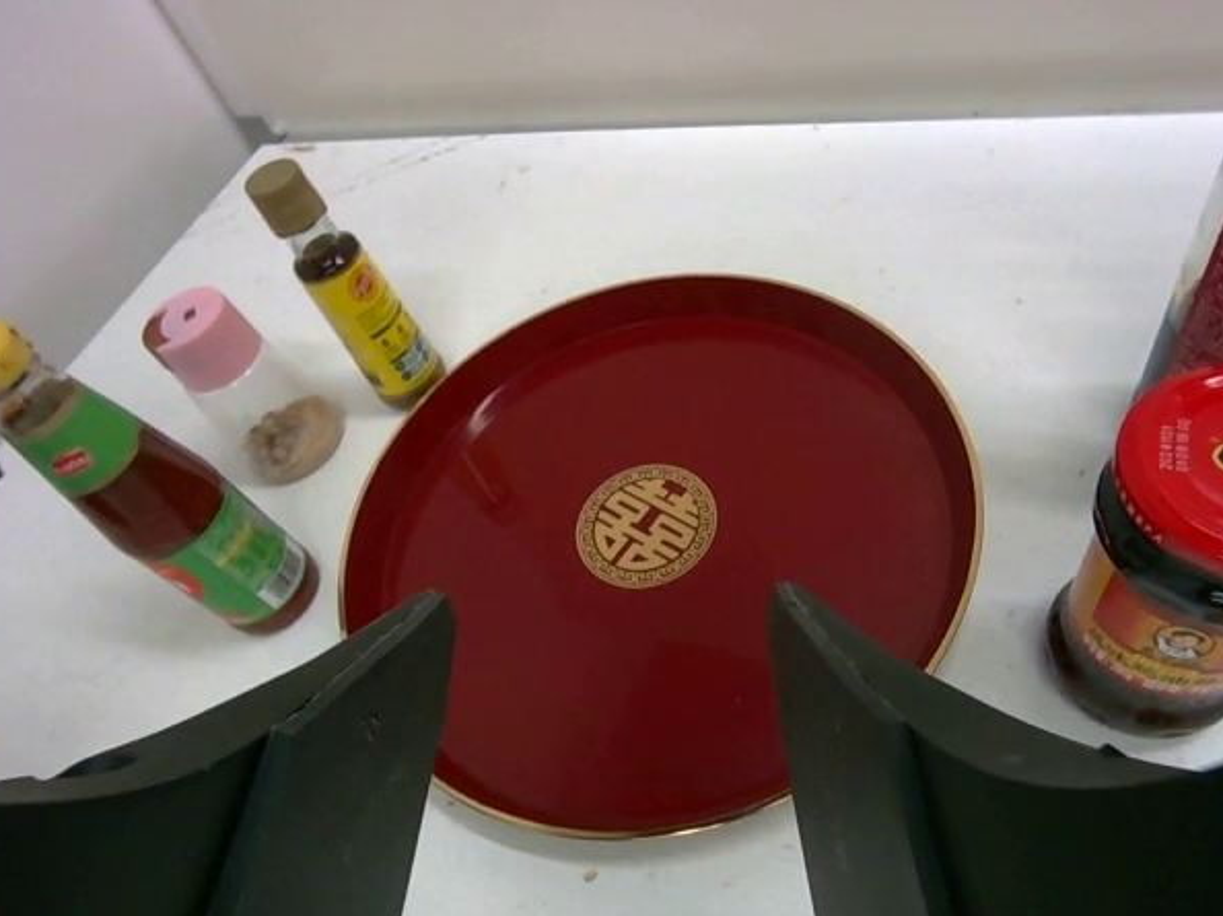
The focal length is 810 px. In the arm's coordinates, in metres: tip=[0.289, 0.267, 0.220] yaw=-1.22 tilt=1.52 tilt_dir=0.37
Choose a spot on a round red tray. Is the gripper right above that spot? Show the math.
Round red tray: pixel (670, 447)
Spot straight below the gripper: (759, 860)
Offset right in the picture ~ -0.025 m
Offset up in the picture ~ 0.201 m
Picture right, in the arm's axes = (cos(yaw), sin(yaw)) = (cos(-1.22), sin(-1.22)) = (0.344, -0.939)
Picture up, in the arm's axes = (-sin(yaw), cos(yaw)) = (0.939, 0.344)
Move = offset right * picture right + offset up * picture up = -0.025 * (0.344, -0.939) + 0.201 * (0.939, 0.344) = (0.180, 0.093) m
New position = tip + move = (0.289, 0.267) + (0.180, 0.093) = (0.469, 0.360) m
Distance to move = sqrt(0.180**2 + 0.093**2) = 0.203 m
Lined up (within 0.02 m)? 0.203 >= 0.02, so no
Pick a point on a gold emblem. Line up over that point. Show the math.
Gold emblem: pixel (647, 519)
Spot straight below the gripper: (759, 860)
Offset right in the picture ~ -0.038 m
Offset up in the picture ~ 0.158 m
Picture right, in the arm's axes = (cos(yaw), sin(yaw)) = (cos(-1.22), sin(-1.22)) = (0.344, -0.939)
Picture up, in the arm's axes = (-sin(yaw), cos(yaw)) = (0.939, 0.344)
Move = offset right * picture right + offset up * picture up = -0.038 * (0.344, -0.939) + 0.158 * (0.939, 0.344) = (0.135, 0.090) m
New position = tip + move = (0.289, 0.267) + (0.135, 0.090) = (0.424, 0.357) m
Distance to move = sqrt(0.135**2 + 0.090**2) = 0.162 m
Lined up before moving (within 0.02 m)? 0.162 >= 0.02, so no
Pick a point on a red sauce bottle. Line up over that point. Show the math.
Red sauce bottle: pixel (163, 505)
Spot straight below the gripper: (759, 860)
Offset right in the picture ~ -0.226 m
Offset up in the picture ~ 0.132 m
Picture right, in the arm's axes = (cos(yaw), sin(yaw)) = (cos(-1.22), sin(-1.22)) = (0.344, -0.939)
Picture up, in the arm's axes = (-sin(yaw), cos(yaw)) = (0.939, 0.344)
Move = offset right * picture right + offset up * picture up = -0.226 * (0.344, -0.939) + 0.132 * (0.939, 0.344) = (0.046, 0.258) m
New position = tip + move = (0.289, 0.267) + (0.046, 0.258) = (0.335, 0.525) m
Distance to move = sqrt(0.046**2 + 0.258**2) = 0.262 m
Lined up before moving (within 0.02 m)? 0.262 >= 0.02, so no
